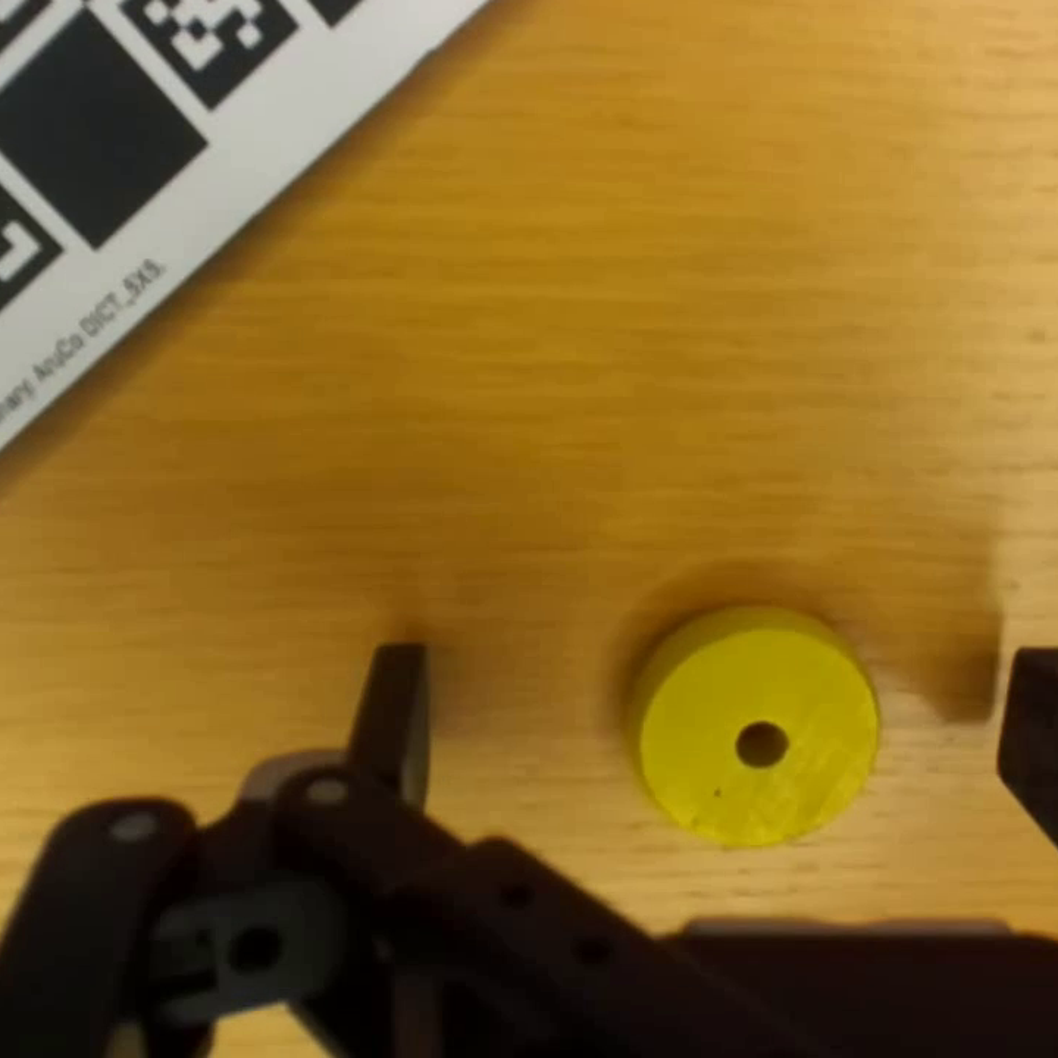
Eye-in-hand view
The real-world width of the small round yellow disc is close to 1.4 in.
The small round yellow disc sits 6.1 in from the camera.
